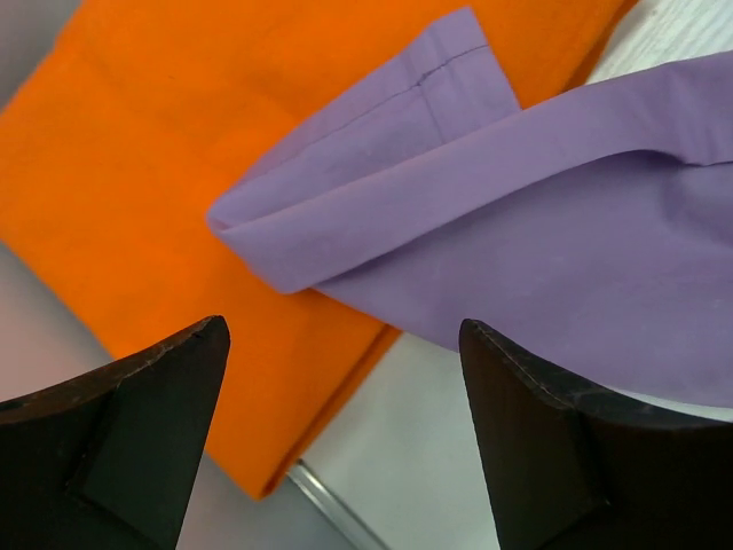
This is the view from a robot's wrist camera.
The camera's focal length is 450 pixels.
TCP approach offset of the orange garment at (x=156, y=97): 15.8 centimeters
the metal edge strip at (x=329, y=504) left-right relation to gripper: Left
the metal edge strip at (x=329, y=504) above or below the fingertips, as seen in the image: Below
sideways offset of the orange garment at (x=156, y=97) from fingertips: Left 11.1 centimeters
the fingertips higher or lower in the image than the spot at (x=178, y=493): Higher
